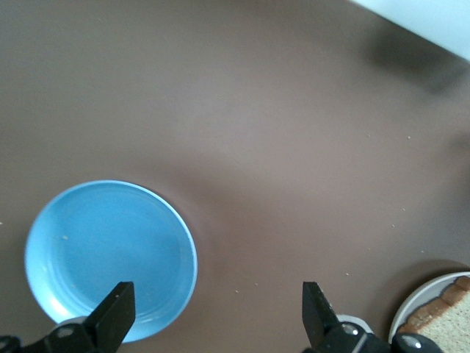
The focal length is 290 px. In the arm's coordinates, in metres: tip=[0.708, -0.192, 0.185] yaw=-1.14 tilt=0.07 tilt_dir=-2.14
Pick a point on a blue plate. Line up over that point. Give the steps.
Blue plate: at (105, 233)
Where the gripper would land: (223, 206)
Error right in the image ≈ -0.146 m
Error up in the image ≈ -0.029 m
Image right, in the arm's axes = (cos(yaw), sin(yaw)) = (cos(-1.14), sin(-1.14)) = (0.418, -0.909)
Image up, in the arm's axes = (-sin(yaw), cos(yaw)) = (0.909, 0.418)
Move = error right * image right + error up * image up = -0.146 * (0.418, -0.909) + (-0.029) * (0.909, 0.418) = (-0.087, 0.121) m
Goal = tip + move = (0.708, -0.192) + (-0.087, 0.121) = (0.621, -0.071) m
Distance to move = sqrt((-0.087)^2 + 0.121^2) = 0.149 m
Lined up to begin with (within 0.02 m)? 0.149 >= 0.02, so no
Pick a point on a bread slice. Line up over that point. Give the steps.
Bread slice: at (441, 320)
Where the gripper would land: (223, 206)
Error right in the image ≈ 0.275 m
Error up in the image ≈ -0.149 m
Image right, in the arm's axes = (cos(yaw), sin(yaw)) = (cos(-1.14), sin(-1.14)) = (0.418, -0.909)
Image up, in the arm's axes = (-sin(yaw), cos(yaw)) = (0.909, 0.418)
Move = error right * image right + error up * image up = 0.275 * (0.418, -0.909) + (-0.149) * (0.909, 0.418) = (-0.020, -0.312) m
Goal = tip + move = (0.708, -0.192) + (-0.020, -0.312) = (0.688, -0.504) m
Distance to move = sqrt((-0.020)^2 + (-0.312)^2) = 0.313 m
Lined up to begin with (within 0.02 m)? 0.313 >= 0.02, so no
